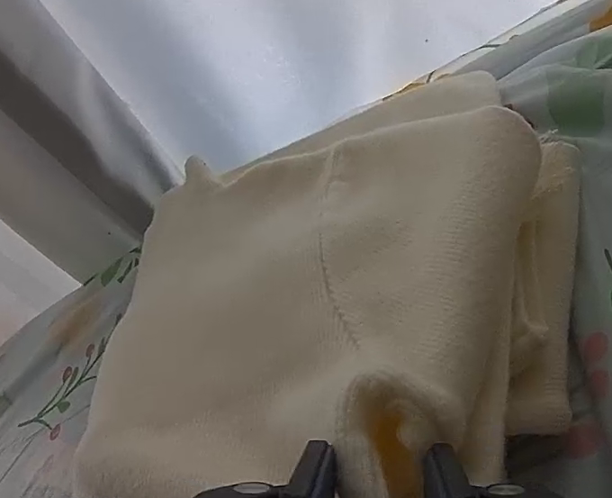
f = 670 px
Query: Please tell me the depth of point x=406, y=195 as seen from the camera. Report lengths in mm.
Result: About 224 millimeters from the camera.
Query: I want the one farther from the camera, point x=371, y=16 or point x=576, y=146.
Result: Point x=371, y=16 is the more distant one.
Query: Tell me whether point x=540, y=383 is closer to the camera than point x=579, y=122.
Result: yes
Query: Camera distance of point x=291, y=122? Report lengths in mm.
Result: Maybe 494 millimeters.
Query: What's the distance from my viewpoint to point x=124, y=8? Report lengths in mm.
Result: About 424 millimeters from the camera.
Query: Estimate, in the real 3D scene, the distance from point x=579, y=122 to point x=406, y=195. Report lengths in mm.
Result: roughly 113 millimeters
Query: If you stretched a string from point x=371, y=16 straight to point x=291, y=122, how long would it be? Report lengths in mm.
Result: Roughly 102 millimeters.
